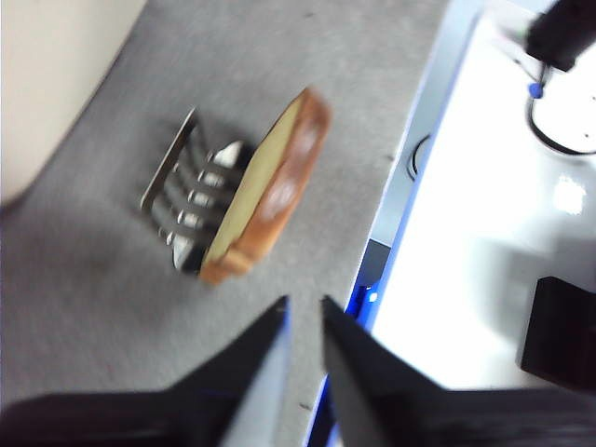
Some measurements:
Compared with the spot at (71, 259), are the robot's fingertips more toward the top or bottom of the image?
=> The robot's fingertips are closer to the bottom edge than the spot at (71, 259).
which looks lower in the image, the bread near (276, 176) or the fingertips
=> In the image, the fingertips appear lower than the bread near (276, 176).
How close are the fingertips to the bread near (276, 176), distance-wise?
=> I estimate 103 mm.
